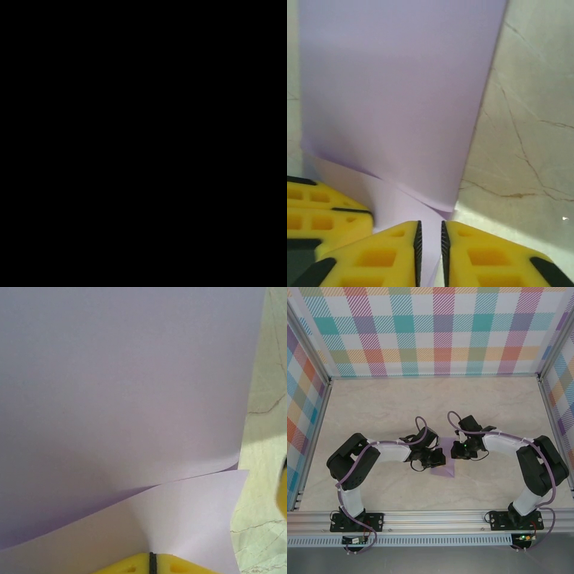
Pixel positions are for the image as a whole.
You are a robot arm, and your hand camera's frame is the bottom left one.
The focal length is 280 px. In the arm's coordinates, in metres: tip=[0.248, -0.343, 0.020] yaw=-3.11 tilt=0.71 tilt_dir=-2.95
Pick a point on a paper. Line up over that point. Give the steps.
Paper: at (104, 395)
Going straight down, the gripper lands at: (147, 564)
Error right in the picture ≈ -0.013 m
Error up in the picture ≈ 0.057 m
Picture right, in the arm's axes = (cos(yaw), sin(yaw)) = (cos(-3.11), sin(-3.11)) = (-1.000, -0.032)
Picture up, in the arm's axes = (-sin(yaw), cos(yaw)) = (0.032, -1.000)
Move = error right × picture right + error up × picture up = -0.013 × (-1.000, -0.032) + 0.057 × (0.032, -1.000) = (0.015, -0.057) m
New position = tip + move = (0.248, -0.343) + (0.015, -0.057) = (0.263, -0.400) m
Length of the move = √(0.015² + (-0.057)²) = 0.059 m
Lined up before the move (within 0.02 m)? 0.059 ≥ 0.02, so no
